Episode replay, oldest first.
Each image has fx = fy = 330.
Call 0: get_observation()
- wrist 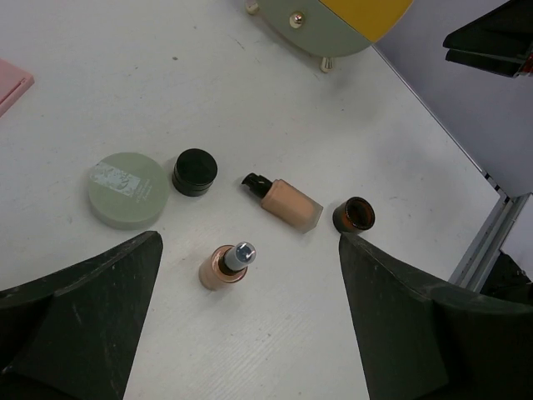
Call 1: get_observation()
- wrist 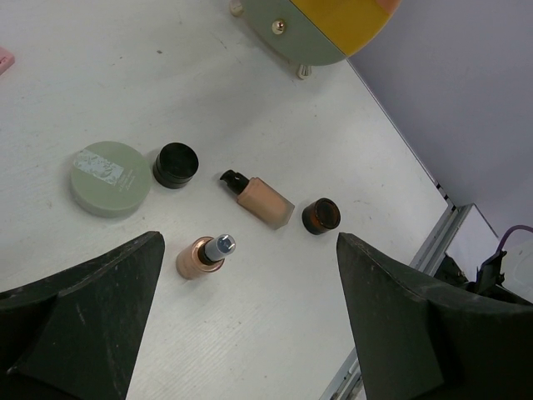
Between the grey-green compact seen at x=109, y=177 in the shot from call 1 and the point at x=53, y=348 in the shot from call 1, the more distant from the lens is the grey-green compact seen at x=109, y=177 in the shot from call 1.
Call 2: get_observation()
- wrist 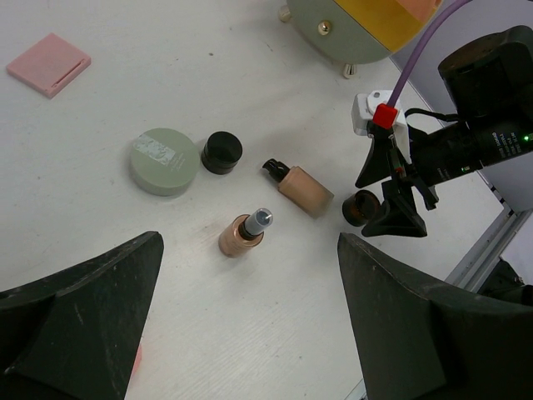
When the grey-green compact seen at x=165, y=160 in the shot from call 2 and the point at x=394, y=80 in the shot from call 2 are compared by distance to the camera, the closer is the grey-green compact seen at x=165, y=160 in the shot from call 2.
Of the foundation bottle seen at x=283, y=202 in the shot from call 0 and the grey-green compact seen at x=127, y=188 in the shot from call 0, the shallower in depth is the grey-green compact.
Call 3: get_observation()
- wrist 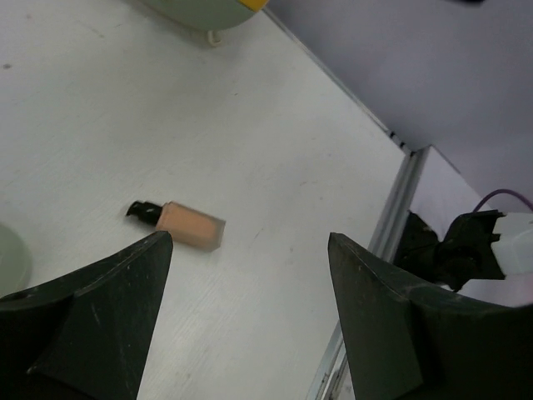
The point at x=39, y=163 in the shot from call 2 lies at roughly 34.0 cm from the camera.
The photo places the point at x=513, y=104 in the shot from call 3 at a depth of 55.0 cm.
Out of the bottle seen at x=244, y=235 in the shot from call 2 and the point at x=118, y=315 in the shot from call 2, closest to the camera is the point at x=118, y=315 in the shot from call 2.
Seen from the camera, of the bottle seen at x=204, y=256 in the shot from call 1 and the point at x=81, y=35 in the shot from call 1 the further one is the point at x=81, y=35 in the shot from call 1.
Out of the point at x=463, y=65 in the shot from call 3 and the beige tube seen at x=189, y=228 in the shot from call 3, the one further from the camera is the point at x=463, y=65 in the shot from call 3.
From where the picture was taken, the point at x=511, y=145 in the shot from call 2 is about 30.8 cm away.
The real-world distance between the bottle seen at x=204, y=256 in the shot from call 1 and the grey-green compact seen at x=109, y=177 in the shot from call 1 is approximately 12.5 cm.
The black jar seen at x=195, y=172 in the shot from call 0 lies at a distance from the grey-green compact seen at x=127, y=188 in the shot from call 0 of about 7.1 cm.
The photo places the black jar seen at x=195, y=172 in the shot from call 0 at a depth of 35.1 cm.
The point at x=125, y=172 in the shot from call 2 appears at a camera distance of 37.2 cm.
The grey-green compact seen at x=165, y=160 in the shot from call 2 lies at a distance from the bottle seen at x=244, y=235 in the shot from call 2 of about 12.5 cm.
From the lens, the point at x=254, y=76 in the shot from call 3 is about 49.9 cm away.
